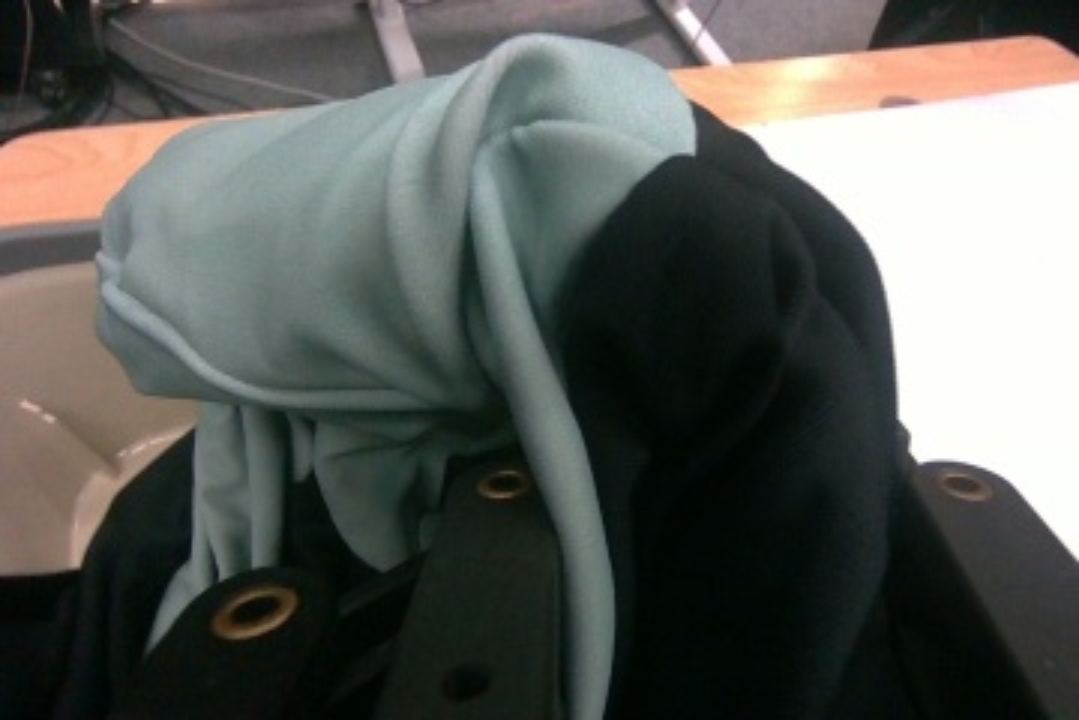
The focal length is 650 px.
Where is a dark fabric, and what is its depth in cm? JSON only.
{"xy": [729, 373], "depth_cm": 6.8}
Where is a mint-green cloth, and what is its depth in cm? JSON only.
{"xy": [346, 241], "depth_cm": 7.7}
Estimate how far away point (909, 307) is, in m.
0.326
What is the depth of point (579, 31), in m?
1.611
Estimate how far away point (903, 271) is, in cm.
34.1
